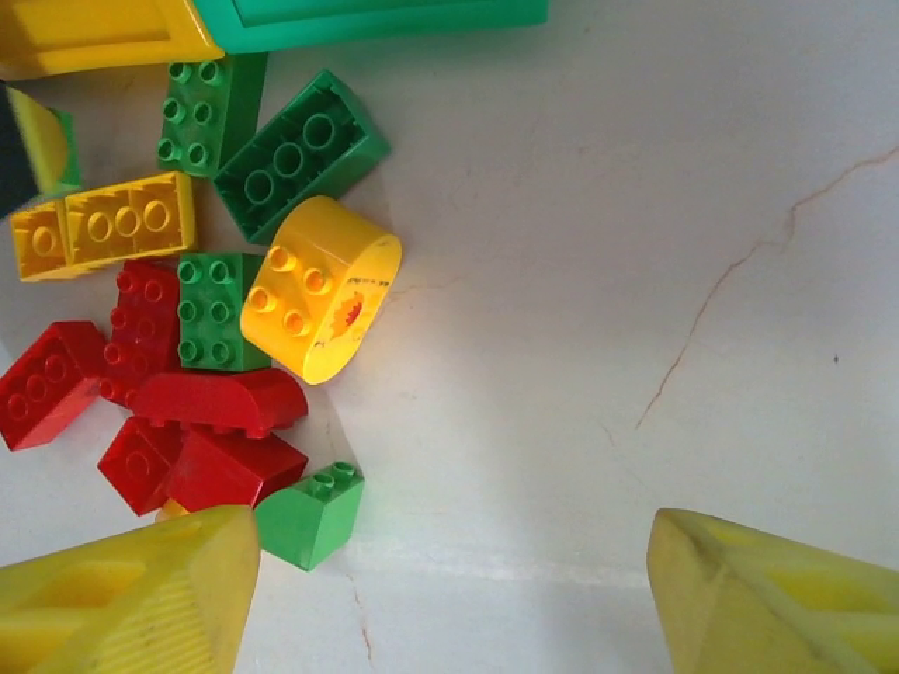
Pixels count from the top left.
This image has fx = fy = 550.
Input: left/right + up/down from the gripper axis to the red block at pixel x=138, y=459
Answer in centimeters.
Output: 13.6 centimeters left, 8.2 centimeters down
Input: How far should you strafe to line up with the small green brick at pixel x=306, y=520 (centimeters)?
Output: 5.3 centimeters left
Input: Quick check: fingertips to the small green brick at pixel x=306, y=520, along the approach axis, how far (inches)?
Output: 3.1 inches
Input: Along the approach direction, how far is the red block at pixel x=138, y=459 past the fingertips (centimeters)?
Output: 11.8 centimeters
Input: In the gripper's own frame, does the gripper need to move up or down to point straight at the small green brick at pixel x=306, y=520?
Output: down
